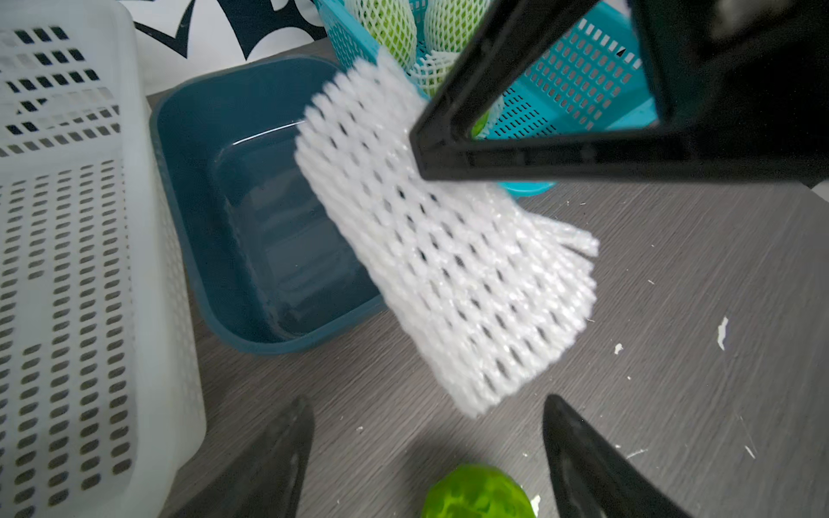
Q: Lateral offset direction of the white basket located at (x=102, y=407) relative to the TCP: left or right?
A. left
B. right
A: A
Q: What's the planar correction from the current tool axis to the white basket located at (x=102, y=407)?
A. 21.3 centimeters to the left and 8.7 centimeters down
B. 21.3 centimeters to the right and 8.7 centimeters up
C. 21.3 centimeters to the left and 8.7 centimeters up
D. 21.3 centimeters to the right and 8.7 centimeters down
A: A
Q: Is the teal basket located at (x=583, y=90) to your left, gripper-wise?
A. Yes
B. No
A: B
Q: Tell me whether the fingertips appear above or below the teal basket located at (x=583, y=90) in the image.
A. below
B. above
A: A
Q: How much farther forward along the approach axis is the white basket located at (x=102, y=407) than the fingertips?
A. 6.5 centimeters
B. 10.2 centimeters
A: A
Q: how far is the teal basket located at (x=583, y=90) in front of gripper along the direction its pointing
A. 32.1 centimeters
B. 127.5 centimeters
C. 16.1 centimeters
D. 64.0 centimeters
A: A
